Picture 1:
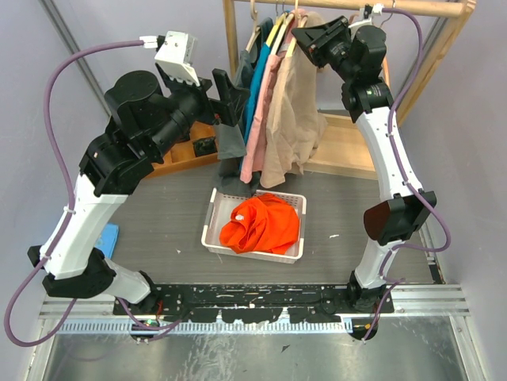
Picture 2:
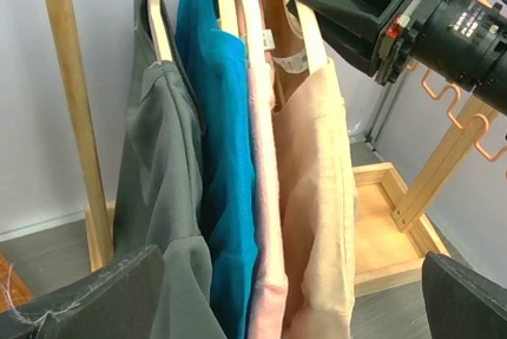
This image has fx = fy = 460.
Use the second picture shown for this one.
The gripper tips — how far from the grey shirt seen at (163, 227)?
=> 12.5 centimeters
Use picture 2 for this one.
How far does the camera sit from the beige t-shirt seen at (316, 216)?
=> 30.2 centimeters
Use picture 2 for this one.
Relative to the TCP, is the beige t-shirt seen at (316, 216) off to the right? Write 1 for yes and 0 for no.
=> 1
